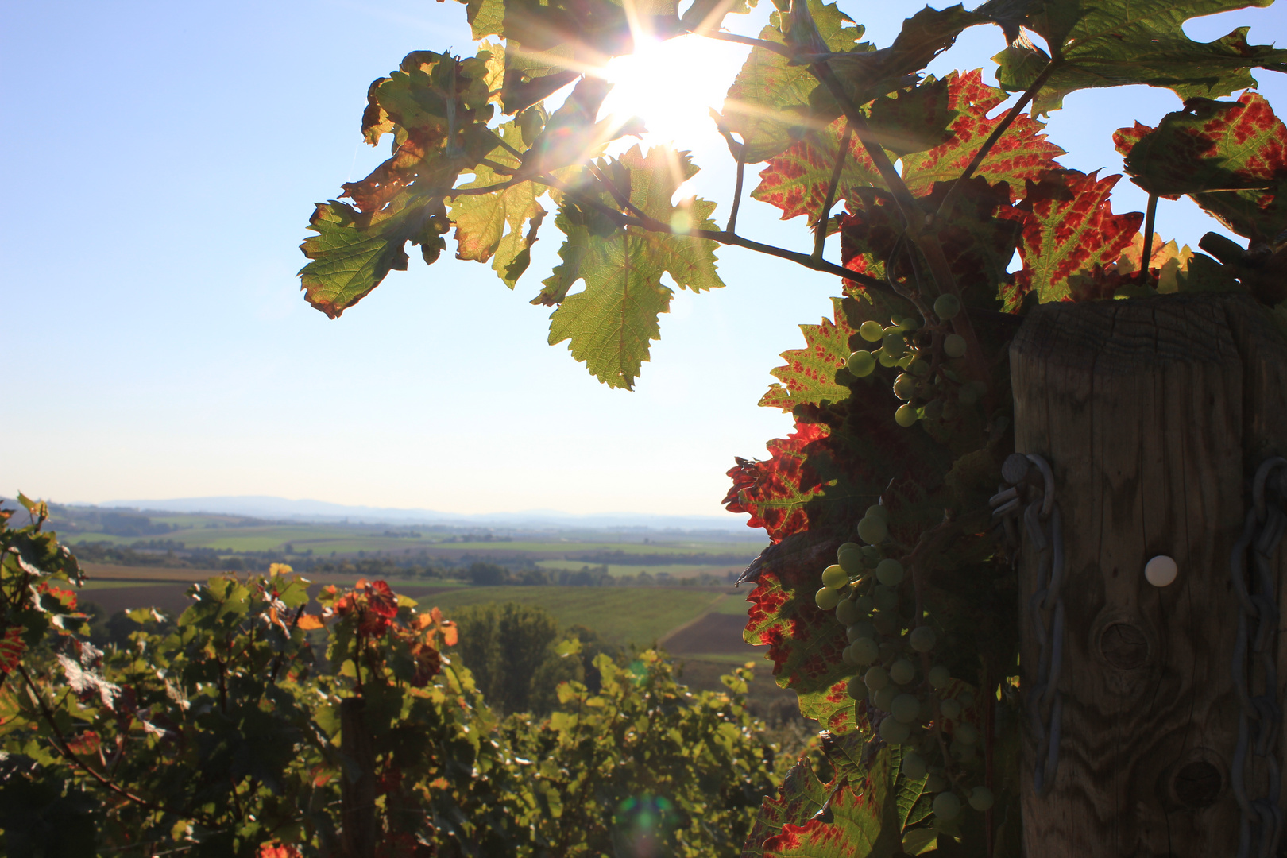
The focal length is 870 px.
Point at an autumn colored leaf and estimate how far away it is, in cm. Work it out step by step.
Location: (628, 266)
Opposite edges: (587, 367), (677, 153)
Size in pixels = sqrt((677 - 587)^2 + (367 - 153)^2) = 232 px
Physical size: about 13.0 cm
Distance from the camera = focal length * physical size / size in pixels = 870 * 13.0 / 232 = 48.8 cm
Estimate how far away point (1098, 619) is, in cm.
33.0
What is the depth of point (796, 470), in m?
0.45
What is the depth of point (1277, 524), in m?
0.30
